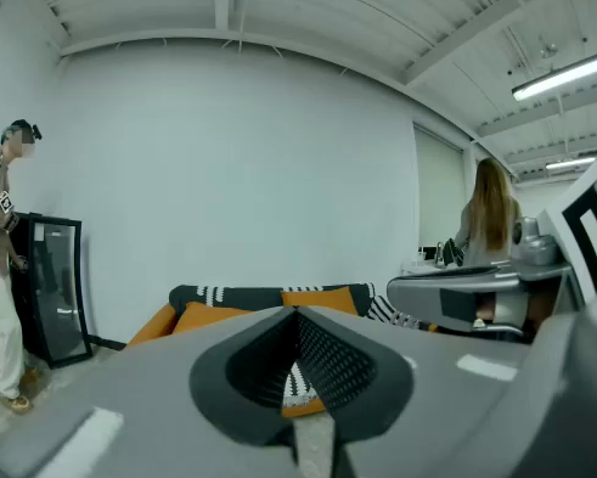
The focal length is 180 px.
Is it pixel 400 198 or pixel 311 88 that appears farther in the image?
pixel 400 198

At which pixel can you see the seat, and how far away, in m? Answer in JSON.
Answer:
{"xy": [218, 298], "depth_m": 1.206}

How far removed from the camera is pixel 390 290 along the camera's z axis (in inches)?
5.43

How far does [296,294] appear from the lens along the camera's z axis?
1279mm

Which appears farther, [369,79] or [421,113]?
[421,113]

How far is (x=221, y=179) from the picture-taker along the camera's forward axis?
1.235 meters

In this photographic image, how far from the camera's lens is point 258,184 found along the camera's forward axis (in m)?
1.308

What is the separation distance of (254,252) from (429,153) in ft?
8.264

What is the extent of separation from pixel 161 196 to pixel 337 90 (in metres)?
1.815

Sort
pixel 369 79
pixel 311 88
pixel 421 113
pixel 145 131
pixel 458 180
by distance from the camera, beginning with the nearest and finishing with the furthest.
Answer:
1. pixel 145 131
2. pixel 311 88
3. pixel 369 79
4. pixel 421 113
5. pixel 458 180

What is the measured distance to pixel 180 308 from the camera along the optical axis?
3.622 ft

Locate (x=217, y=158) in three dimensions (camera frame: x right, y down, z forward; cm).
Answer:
(-60.7, -58.4, 121.4)

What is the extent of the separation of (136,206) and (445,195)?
11.252ft

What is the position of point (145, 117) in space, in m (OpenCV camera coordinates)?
(-1.235, -0.936, 1.024)

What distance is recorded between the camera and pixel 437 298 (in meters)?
0.098

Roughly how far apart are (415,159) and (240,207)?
6.229ft

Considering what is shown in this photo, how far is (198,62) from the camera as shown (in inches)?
42.50

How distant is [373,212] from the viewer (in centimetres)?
158.7

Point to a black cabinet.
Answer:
(55, 288)
